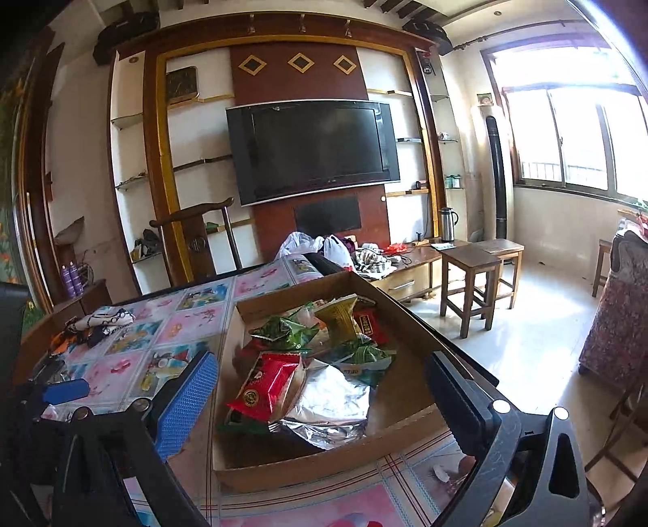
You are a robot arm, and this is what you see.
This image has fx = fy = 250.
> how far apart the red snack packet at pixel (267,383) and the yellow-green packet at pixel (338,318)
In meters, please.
Around 0.11 m
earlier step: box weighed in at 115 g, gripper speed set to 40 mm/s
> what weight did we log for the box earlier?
115 g
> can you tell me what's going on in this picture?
a robot gripper is over a patterned tablecloth with an open cardboard box of snack packets on it, in a bright living room with a tv on the far wall.
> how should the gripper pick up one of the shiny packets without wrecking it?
pinch an edge gently, don't squeeze hard
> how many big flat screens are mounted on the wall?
just one
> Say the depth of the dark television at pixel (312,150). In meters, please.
Around 1.54 m
